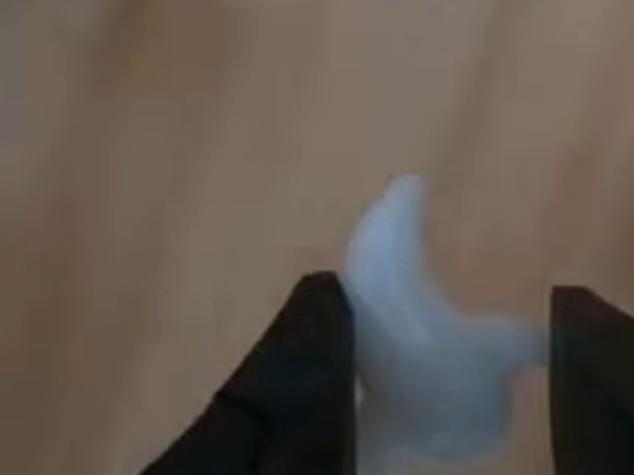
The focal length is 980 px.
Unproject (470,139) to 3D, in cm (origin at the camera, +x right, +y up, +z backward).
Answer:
(2.4, 1.5, -14.9)

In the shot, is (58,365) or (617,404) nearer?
(617,404)

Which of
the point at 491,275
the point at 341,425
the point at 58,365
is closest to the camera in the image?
the point at 341,425

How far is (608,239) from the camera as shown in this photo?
143mm

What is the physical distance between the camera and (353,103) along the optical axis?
0.15m

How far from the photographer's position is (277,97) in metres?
0.16

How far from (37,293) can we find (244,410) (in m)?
0.10

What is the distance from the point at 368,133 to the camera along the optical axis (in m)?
0.15

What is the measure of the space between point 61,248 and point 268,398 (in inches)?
3.90

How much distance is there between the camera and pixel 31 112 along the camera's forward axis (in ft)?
0.56

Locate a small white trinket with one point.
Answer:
(416, 344)

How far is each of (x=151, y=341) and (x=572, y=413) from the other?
87mm

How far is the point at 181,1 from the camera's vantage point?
16.3 centimetres

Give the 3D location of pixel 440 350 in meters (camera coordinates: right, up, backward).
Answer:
(0.013, -0.012, -0.103)

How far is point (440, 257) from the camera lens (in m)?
0.15

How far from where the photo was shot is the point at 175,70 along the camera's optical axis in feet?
0.53

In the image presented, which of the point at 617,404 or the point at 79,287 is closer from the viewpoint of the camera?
the point at 617,404

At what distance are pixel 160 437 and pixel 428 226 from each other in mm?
55
